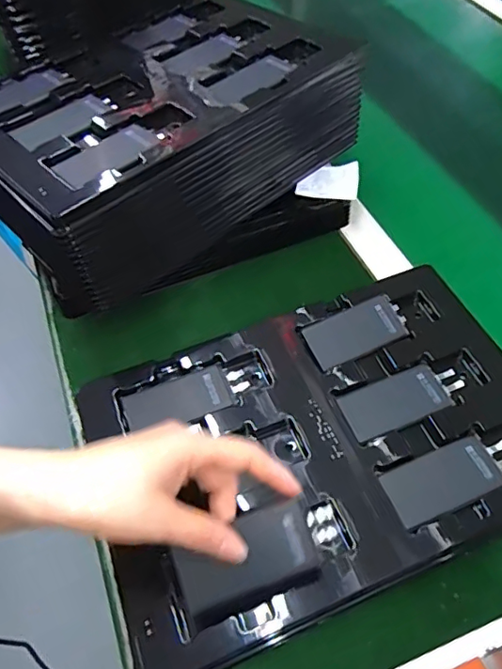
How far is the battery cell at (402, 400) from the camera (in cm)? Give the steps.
Edge pixels: (347, 421), (441, 383)
True size: about 8.1 cm
Apparent size = sqrt((441 - 347)^2 + (421 - 383)^2) = 101 px
Focal length: about 540 px
Depth = focal length * true size / apparent size = 540 * 8.1 / 101 = 43.3 cm
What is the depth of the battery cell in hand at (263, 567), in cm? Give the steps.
Edge pixels: (180, 592), (310, 533)
True size: about 8.8 cm
Apparent size = sqrt((310 - 180)^2 + (592 - 533)^2) = 143 px
Depth = focal length * true size / apparent size = 540 * 8.8 / 143 = 33.2 cm
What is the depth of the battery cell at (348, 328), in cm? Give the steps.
Edge pixels: (310, 351), (397, 314)
True size: about 8.1 cm
Apparent size = sqrt((397 - 310)^2 + (351 - 314)^2) = 95 px
Depth = focal length * true size / apparent size = 540 * 8.1 / 95 = 46.0 cm
